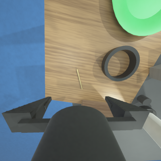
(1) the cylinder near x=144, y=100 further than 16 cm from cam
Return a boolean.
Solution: True
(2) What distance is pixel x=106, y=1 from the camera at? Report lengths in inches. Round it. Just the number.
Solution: 6
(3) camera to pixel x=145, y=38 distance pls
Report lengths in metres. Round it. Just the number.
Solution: 0.17
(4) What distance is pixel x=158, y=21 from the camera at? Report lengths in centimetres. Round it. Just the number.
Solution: 15
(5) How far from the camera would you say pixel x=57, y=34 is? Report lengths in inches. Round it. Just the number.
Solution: 6
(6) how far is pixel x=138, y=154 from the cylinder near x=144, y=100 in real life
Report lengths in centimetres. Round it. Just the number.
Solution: 47
